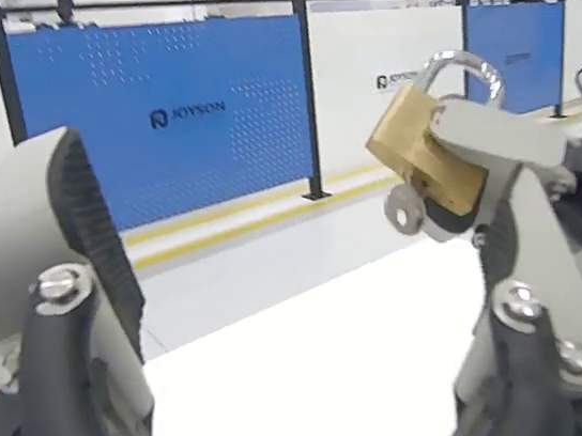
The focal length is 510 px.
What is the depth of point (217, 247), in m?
2.34
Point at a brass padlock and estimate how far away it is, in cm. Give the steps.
Pixel: (402, 141)
Endpoints: (386, 112), (480, 189)
Apparent span = √((480 − 386)² + (189 − 112)²) = 122 px
Physical span ≈ 4.5 cm
Distance = focal length × physical span / apparent span = 510 × 4.5 / 122 = 18.8 cm
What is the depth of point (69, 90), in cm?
205.3
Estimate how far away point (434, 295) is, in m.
0.70
